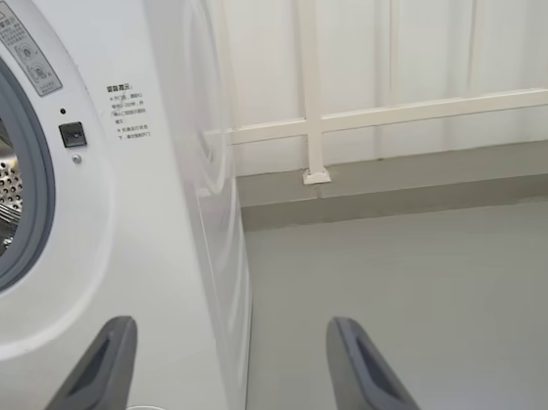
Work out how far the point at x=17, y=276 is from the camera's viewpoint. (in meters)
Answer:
0.486 m.
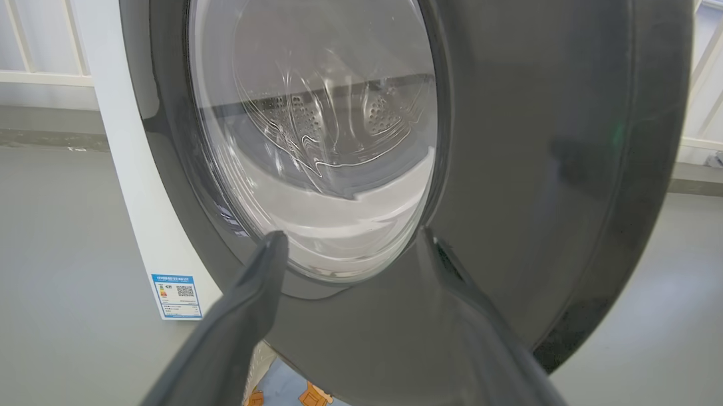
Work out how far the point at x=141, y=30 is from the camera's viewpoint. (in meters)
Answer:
0.311 m.
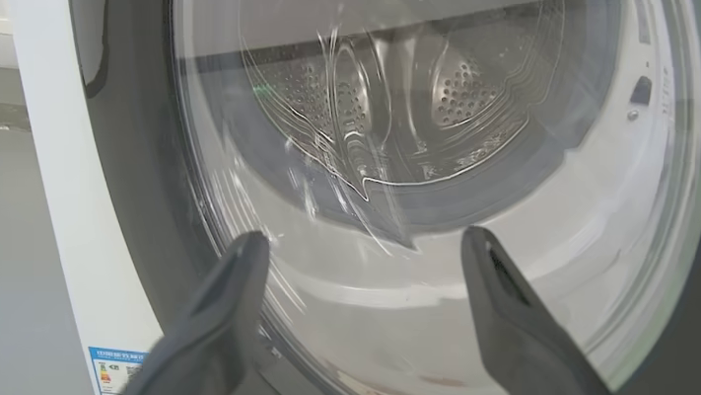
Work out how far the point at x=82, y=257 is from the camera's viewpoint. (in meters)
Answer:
0.448 m.
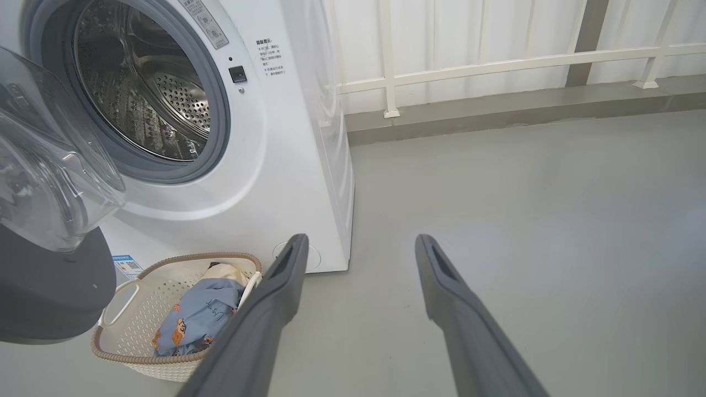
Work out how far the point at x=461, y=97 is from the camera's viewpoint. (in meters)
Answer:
1.233 m.
